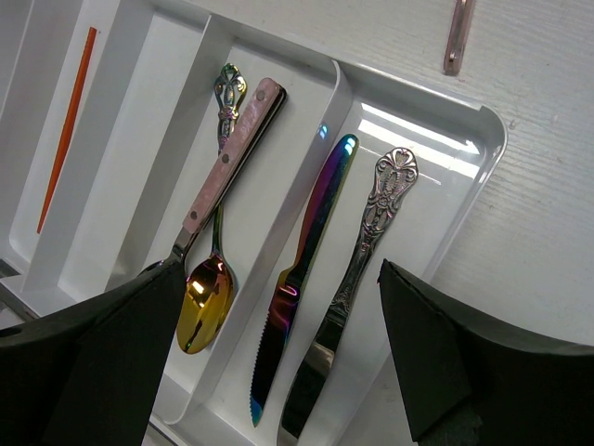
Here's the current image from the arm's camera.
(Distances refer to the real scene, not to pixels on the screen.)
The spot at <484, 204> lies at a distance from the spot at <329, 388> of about 157 millimeters.
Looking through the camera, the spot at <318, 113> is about 242 millimeters away.
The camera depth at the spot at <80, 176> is 301 millimeters.
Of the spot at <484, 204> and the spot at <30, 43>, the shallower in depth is the spot at <484, 204>.
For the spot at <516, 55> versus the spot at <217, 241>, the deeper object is the spot at <217, 241>.
